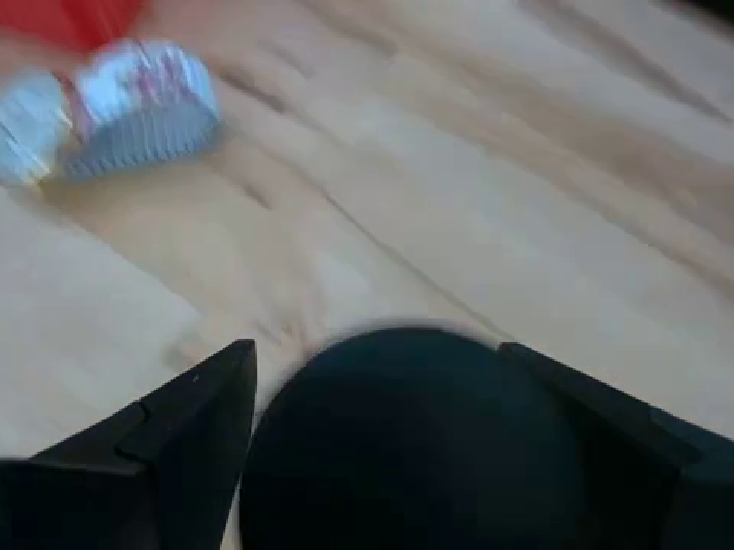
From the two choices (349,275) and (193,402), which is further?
(349,275)

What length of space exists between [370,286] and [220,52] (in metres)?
0.112

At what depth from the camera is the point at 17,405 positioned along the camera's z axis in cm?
15.0

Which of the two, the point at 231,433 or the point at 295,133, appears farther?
the point at 295,133

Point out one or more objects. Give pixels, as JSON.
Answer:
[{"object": "small hourglass", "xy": [415, 436]}]

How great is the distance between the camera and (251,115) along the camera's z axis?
189mm

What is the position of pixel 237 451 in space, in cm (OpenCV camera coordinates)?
(-2.4, 3.3, 9.0)

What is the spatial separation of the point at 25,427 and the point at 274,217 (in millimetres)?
106

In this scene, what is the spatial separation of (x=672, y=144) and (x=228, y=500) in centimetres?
20.9

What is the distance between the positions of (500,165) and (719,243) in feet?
0.282

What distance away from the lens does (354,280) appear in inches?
6.88

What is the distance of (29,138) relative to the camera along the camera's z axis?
15.3cm

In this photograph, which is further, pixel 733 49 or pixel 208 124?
pixel 733 49

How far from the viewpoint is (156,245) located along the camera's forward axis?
17.0 cm

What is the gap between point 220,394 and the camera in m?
0.079

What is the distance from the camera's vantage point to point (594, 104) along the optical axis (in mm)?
207

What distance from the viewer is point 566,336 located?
0.583 ft

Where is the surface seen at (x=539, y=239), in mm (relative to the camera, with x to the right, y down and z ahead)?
(63, -13, 187)
